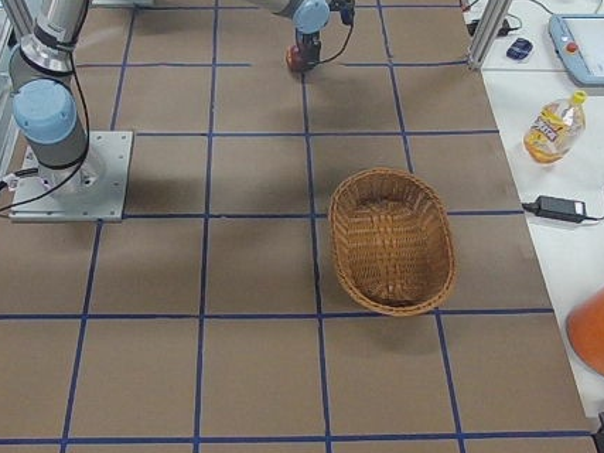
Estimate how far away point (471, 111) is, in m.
1.33
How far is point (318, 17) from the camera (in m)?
1.04
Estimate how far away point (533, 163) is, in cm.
134.5
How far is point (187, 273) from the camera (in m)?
1.11
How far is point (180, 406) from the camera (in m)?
0.97
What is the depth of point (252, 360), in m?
1.02
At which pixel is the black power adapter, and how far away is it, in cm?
(573, 211), 125.1 cm
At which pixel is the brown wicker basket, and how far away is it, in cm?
(393, 241), 111.9 cm
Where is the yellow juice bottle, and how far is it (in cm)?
(552, 133), 127.3 cm
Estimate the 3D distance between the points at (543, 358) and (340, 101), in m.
0.76
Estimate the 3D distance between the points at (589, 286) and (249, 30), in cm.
108.8
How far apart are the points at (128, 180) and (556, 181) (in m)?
1.06
